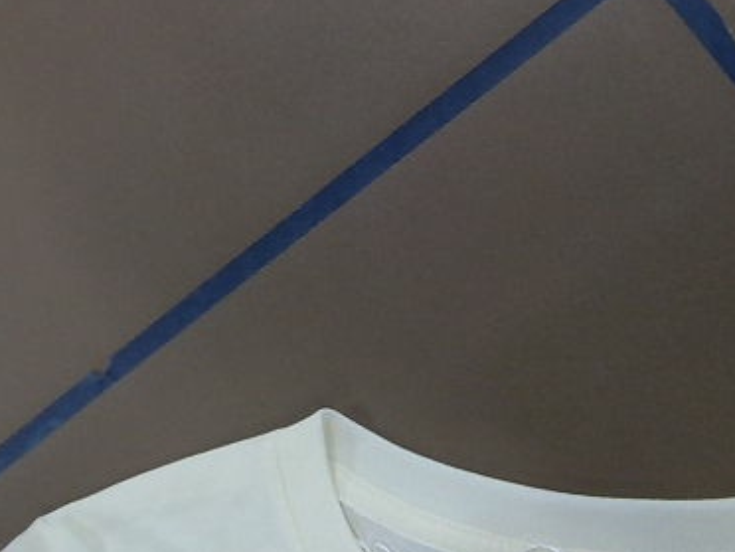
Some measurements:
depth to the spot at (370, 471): 33 centimetres
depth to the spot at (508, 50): 32 centimetres
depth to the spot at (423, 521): 32 centimetres
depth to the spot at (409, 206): 33 centimetres
